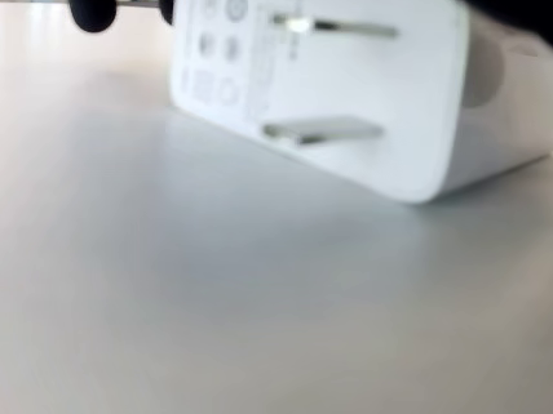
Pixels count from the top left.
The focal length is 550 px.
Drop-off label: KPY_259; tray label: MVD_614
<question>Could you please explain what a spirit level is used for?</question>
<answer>A spirit level is used to check whether a surface is perfectly horizontal or vertical.</answer>
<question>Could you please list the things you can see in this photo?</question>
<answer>I can see a white charger with two metal prongs, a pale grey surface, and some dark gripper parts at the top edge.</answer>
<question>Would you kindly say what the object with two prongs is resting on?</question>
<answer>A pale grey surface.</answer>
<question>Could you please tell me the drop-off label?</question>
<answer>KPY_259</answer>
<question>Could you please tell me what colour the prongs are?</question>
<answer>The prongs are a silvery metallic colour.</answer>
<question>I need to know if the white charger at pixel (x=352, y=90) is closer than 3 cm to the camera. Yes or no?</question>
<answer>No</answer>
